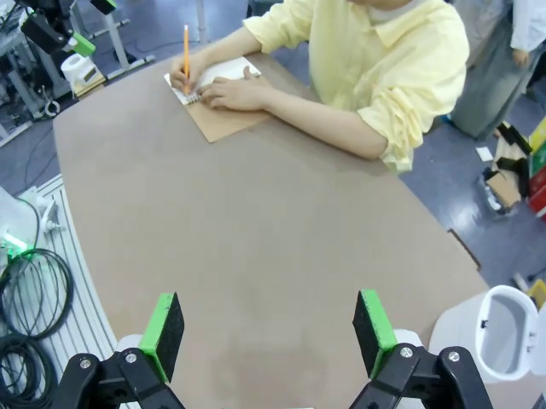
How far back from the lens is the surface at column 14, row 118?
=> 184.0 cm
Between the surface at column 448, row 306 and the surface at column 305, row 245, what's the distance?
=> 27.8 cm
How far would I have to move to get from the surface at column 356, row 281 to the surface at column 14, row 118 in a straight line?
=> 280.3 cm
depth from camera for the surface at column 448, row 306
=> 46.5 cm
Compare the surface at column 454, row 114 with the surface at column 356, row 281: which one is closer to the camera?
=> the surface at column 356, row 281
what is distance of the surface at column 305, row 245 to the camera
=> 51.2 cm
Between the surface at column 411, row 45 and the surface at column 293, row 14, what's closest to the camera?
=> the surface at column 411, row 45
